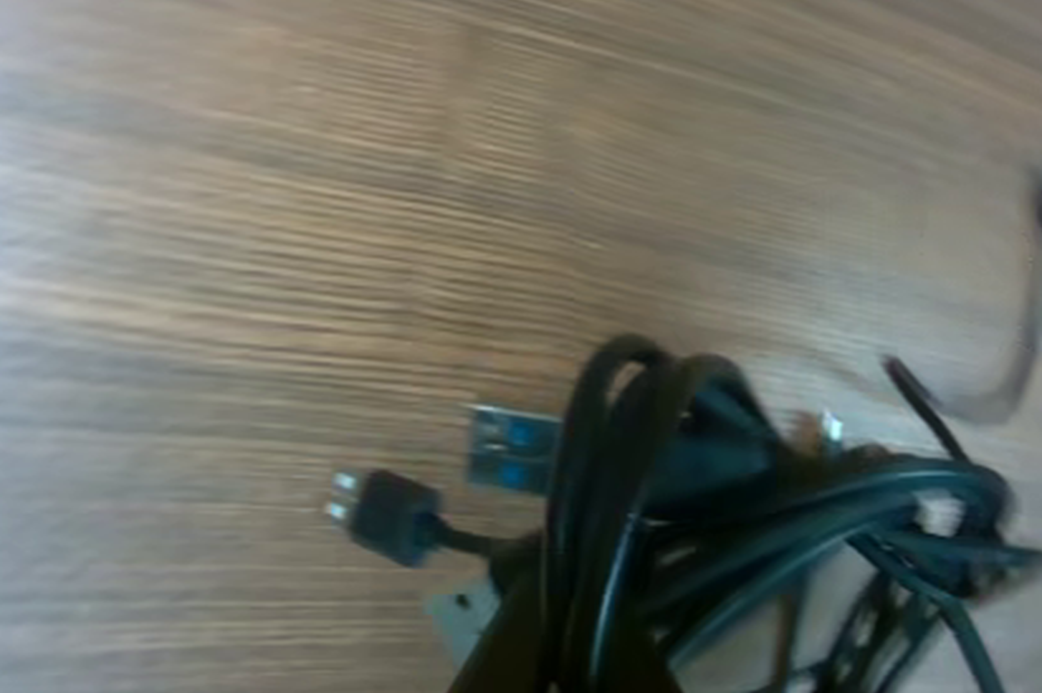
Side to side, the width of the plug at pixel 385,507 is about 2cm.
The depth at the plug at pixel 385,507 is 22cm.
From one end to the other, the plug at pixel 385,507 is roughly 3cm.
